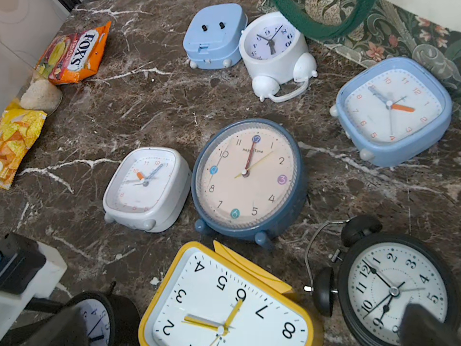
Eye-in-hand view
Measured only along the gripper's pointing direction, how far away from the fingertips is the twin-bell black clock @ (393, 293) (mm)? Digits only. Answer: 103
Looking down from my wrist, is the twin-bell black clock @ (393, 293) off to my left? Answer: Nope.
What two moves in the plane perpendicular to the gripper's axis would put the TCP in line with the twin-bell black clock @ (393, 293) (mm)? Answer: right by 110, down by 111
